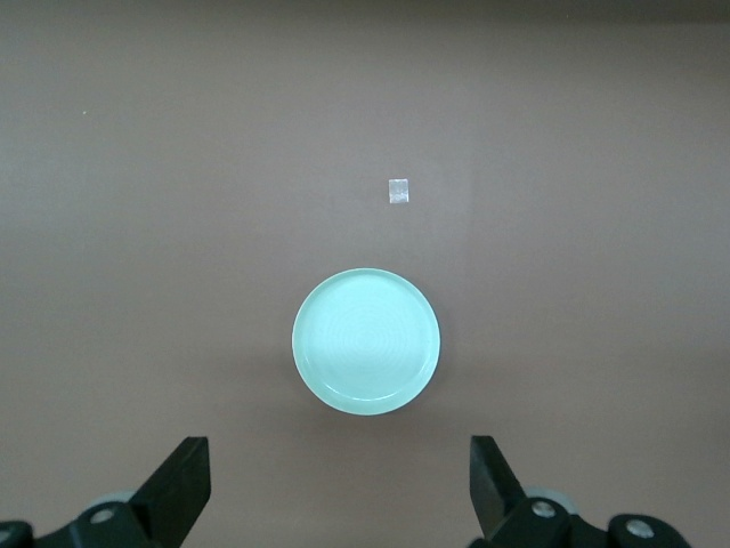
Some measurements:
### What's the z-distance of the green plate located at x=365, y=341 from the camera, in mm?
566

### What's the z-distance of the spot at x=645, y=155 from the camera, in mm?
547

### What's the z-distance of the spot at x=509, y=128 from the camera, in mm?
551

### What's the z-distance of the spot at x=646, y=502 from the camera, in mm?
565

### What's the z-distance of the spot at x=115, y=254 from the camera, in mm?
573

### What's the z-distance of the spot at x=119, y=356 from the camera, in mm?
579

